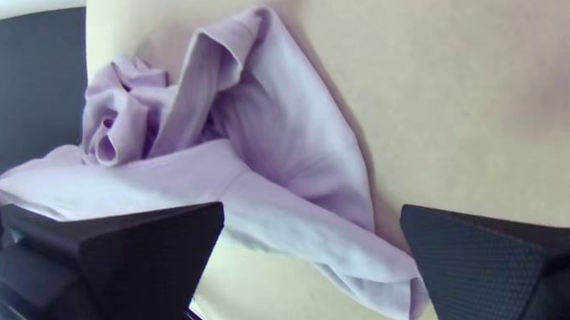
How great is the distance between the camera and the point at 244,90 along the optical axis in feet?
0.668

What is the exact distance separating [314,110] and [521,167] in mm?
134

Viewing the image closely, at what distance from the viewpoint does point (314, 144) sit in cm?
19.3

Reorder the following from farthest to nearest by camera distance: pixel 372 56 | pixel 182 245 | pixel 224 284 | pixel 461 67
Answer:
pixel 224 284
pixel 372 56
pixel 461 67
pixel 182 245

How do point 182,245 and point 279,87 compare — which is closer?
point 182,245

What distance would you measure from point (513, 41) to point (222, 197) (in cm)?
19.4

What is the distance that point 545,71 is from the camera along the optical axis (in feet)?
0.304

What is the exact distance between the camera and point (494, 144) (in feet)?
0.403

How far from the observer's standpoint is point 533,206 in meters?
0.116

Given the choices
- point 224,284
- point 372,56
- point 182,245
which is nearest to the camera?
point 182,245

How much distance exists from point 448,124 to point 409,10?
6.7 cm

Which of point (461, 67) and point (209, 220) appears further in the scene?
point (461, 67)

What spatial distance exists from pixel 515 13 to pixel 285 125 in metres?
0.163

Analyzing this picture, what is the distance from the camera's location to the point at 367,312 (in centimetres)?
21.9

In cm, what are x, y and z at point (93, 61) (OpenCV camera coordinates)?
(-37.5, -17.8, 43.5)

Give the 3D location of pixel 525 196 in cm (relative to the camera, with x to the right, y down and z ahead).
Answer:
(13.4, 2.4, 11.8)

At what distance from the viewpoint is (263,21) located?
17.3 cm

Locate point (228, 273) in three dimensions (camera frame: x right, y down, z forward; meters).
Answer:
(-0.072, 0.142, 0.334)

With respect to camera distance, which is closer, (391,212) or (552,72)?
(552,72)

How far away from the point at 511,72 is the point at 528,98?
1.7 cm

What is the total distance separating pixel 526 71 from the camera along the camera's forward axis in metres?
0.100

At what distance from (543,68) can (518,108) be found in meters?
0.027

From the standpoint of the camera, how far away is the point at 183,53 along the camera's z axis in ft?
0.816
